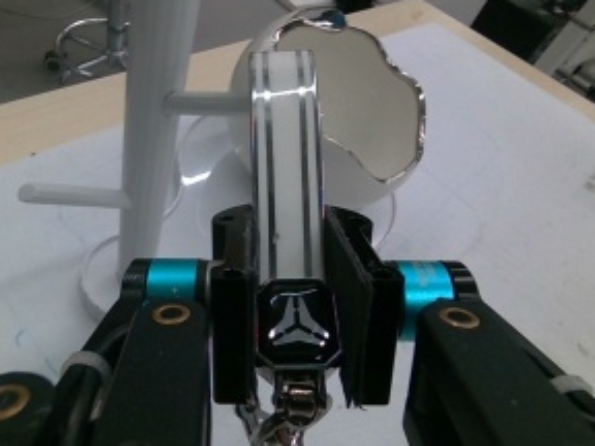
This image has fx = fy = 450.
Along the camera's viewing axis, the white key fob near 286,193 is 0.091m out.
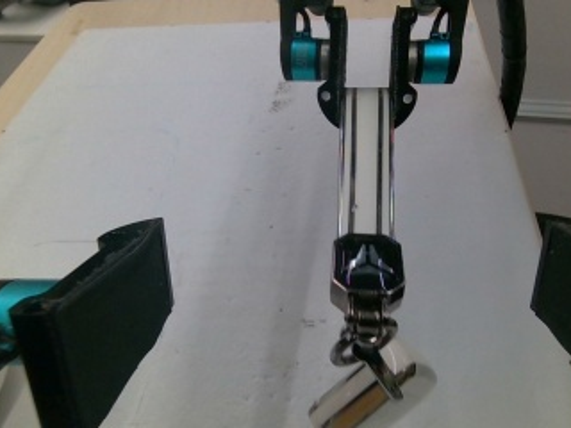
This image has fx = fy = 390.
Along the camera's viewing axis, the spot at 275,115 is 0.383m out.
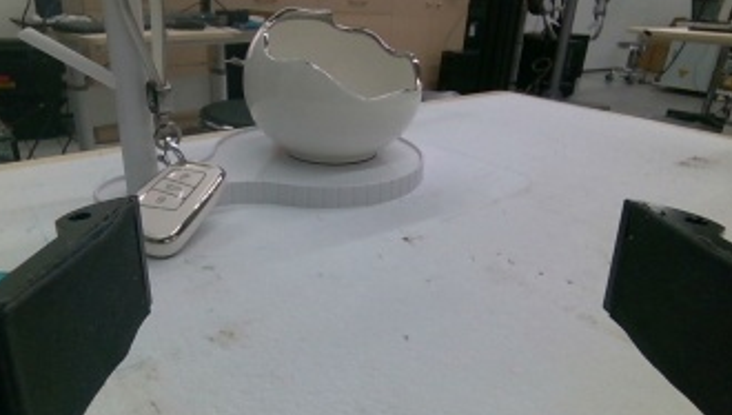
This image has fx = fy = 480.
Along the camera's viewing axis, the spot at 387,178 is 0.344m out.
